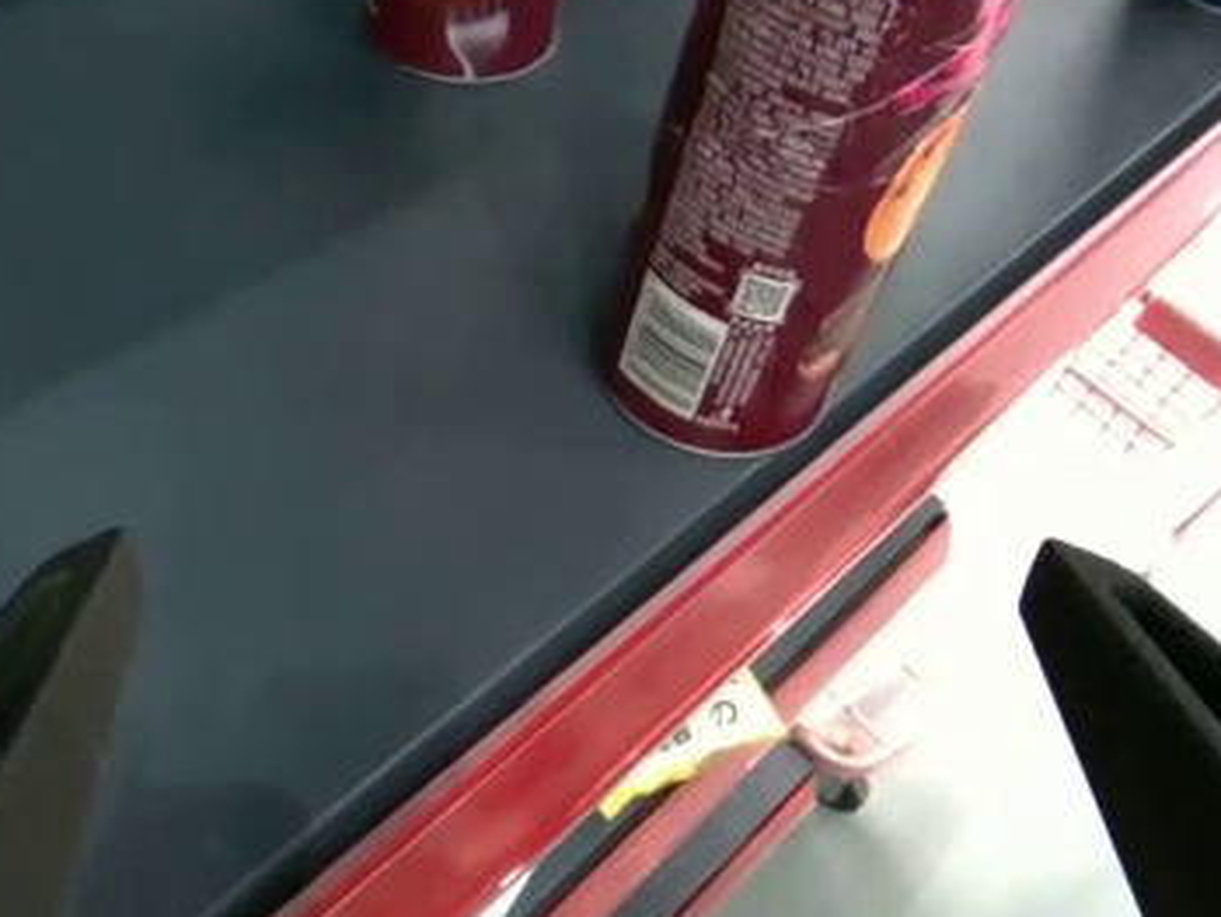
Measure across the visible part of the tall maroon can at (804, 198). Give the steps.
True size: about 5.8 cm
Edges: (658, 154), (908, 231)
Size in the image = sqrt((908 - 658)^2 + (231 - 154)^2) = 262 px
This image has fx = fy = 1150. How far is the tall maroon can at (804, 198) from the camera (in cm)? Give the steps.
Distance = focal length * true size / size in the image = 1150 * 5.8 / 262 = 25.5 cm
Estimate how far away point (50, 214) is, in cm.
31.4
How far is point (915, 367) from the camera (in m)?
0.326
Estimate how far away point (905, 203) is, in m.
0.245
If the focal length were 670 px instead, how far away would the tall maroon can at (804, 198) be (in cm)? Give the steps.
Distance = focal length * true size / size in the image = 670 * 5.8 / 262 = 14.8 cm
